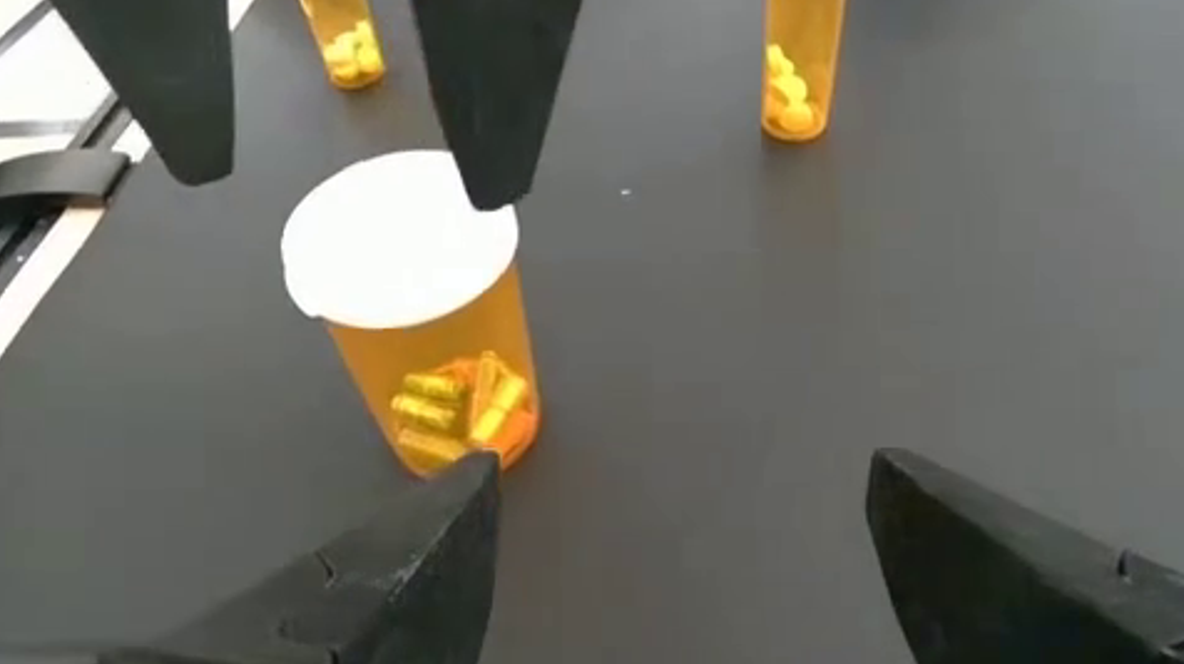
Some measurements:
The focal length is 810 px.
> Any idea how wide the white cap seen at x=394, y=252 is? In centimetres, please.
The white cap seen at x=394, y=252: about 4.5 cm.
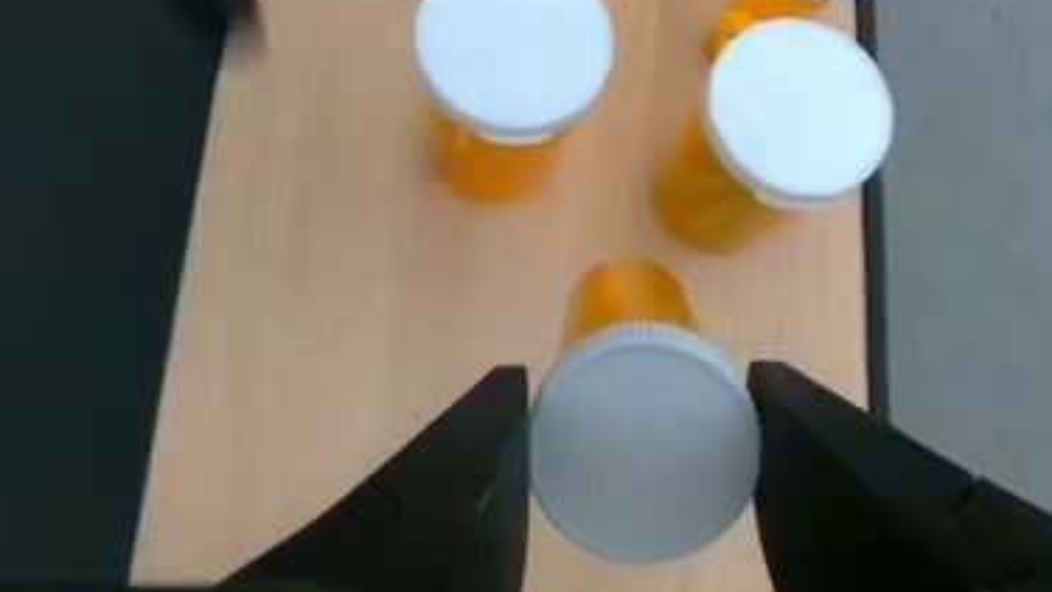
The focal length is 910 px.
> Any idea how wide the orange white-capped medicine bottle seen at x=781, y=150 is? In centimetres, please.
The orange white-capped medicine bottle seen at x=781, y=150: about 3.9 cm.
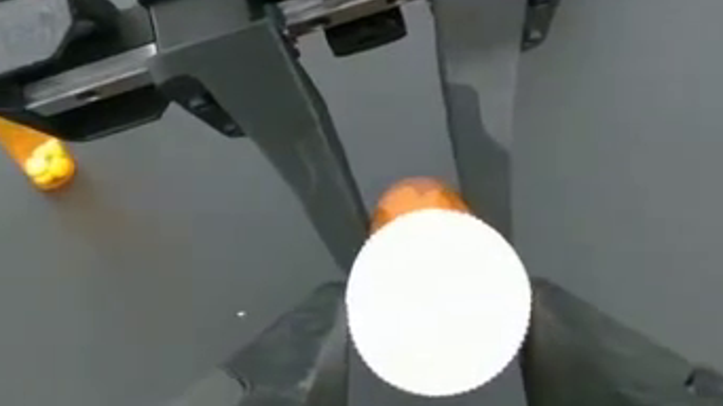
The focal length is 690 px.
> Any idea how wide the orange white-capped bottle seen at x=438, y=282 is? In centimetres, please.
The orange white-capped bottle seen at x=438, y=282: about 2.5 cm.
